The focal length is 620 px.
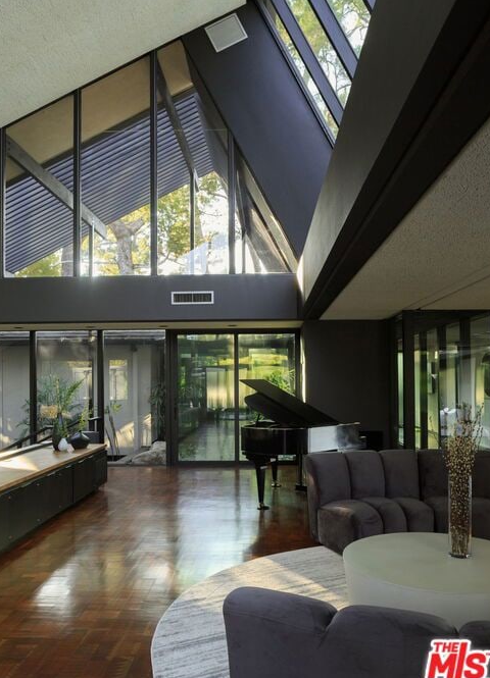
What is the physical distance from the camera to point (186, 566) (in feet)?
17.8

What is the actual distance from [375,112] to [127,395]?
9460 millimetres

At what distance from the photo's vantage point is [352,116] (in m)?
3.22

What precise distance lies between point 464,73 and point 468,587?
9.65 feet

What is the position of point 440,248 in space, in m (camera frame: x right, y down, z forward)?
(1.31, -0.61, 4.15)

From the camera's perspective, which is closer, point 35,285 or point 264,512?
point 264,512

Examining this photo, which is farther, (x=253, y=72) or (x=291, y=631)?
(x=253, y=72)

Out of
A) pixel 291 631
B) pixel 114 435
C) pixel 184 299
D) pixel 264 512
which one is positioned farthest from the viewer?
pixel 114 435

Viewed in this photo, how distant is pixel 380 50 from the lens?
2.49 m

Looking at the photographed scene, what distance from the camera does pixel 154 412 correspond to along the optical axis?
37.2 feet

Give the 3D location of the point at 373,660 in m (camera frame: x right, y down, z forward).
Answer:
(0.48, 1.19, 2.31)

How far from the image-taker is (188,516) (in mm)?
7321

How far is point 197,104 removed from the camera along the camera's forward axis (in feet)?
33.7

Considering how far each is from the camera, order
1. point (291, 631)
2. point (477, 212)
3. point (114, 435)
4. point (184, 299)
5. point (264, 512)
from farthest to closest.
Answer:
1. point (114, 435)
2. point (184, 299)
3. point (264, 512)
4. point (477, 212)
5. point (291, 631)

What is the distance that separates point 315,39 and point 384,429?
5.80 m

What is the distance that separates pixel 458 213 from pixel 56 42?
700 cm

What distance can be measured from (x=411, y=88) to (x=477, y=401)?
22.1 feet

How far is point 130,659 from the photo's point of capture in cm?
368

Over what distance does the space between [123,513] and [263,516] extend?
177cm

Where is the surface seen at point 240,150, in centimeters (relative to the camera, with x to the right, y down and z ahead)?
(-7, -307, 1002)

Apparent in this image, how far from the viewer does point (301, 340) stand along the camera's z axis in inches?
417

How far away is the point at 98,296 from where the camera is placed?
9.75 meters

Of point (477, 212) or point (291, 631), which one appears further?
point (477, 212)
